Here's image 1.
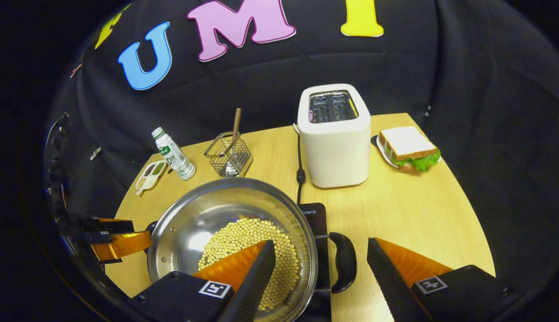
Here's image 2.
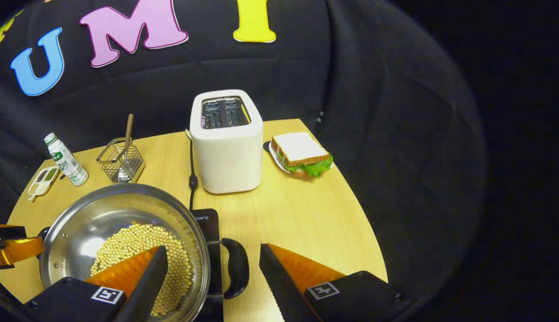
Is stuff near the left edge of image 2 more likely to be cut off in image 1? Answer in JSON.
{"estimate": "no"}

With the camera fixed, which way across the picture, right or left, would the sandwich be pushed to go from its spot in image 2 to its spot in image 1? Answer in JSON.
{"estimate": "right"}

